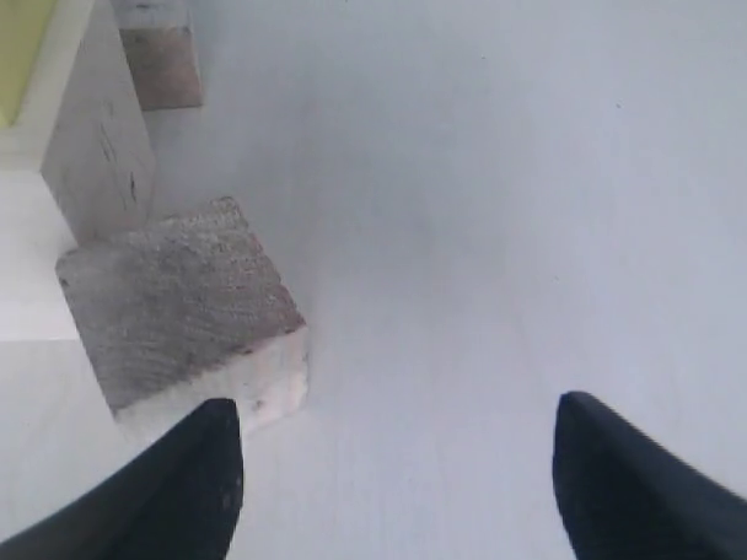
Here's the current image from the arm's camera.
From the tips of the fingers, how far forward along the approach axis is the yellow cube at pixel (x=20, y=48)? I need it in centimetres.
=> 5.8 cm.
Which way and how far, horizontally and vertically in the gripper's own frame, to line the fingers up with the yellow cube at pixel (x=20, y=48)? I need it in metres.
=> 0.091 m to the left, 0.072 m up.
